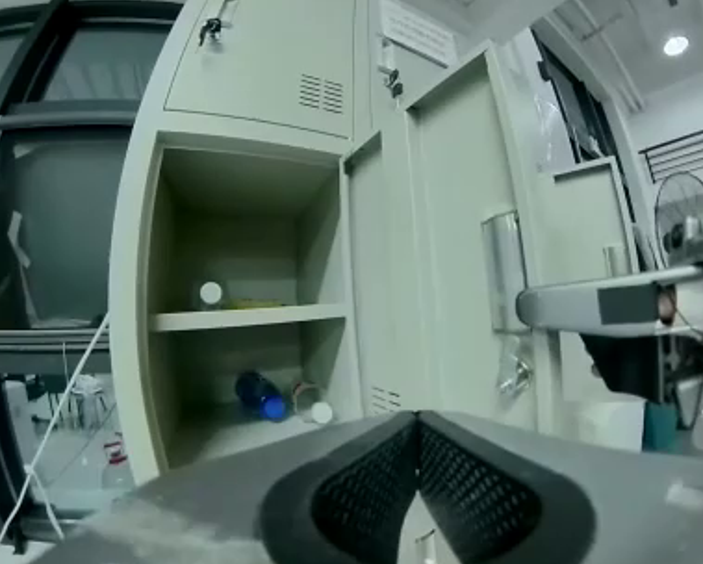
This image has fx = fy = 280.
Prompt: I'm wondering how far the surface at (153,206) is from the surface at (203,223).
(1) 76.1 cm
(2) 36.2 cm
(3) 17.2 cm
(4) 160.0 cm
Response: (2)

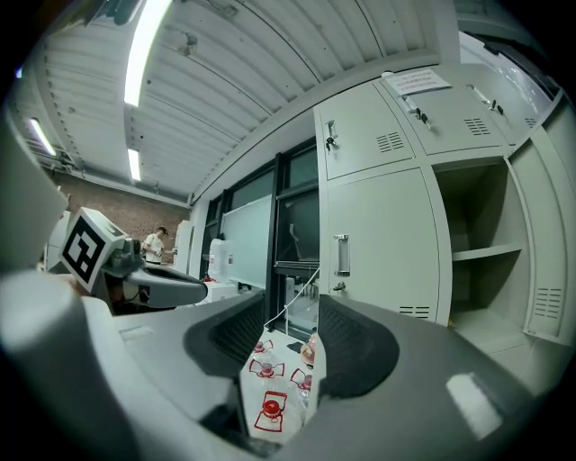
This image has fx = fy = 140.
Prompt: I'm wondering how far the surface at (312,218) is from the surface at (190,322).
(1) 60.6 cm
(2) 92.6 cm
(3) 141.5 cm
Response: (3)

